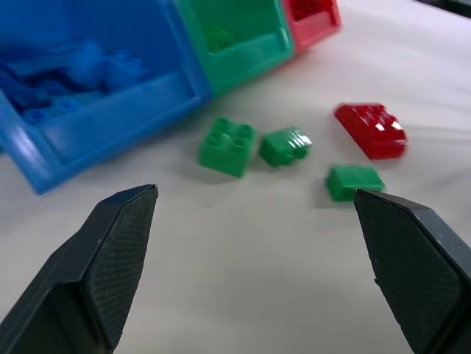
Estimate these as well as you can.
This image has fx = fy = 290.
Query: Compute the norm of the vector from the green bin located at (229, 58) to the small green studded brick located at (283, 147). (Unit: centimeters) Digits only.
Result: 7.2
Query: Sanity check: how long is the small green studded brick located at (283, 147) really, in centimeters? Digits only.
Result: 3.6
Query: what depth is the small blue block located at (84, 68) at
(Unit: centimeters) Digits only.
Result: 21.0
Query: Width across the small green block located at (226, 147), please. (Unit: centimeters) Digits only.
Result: 3.0
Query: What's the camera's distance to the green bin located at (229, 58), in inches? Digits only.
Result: 7.9
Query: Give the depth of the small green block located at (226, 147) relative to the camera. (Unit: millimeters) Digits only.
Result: 180
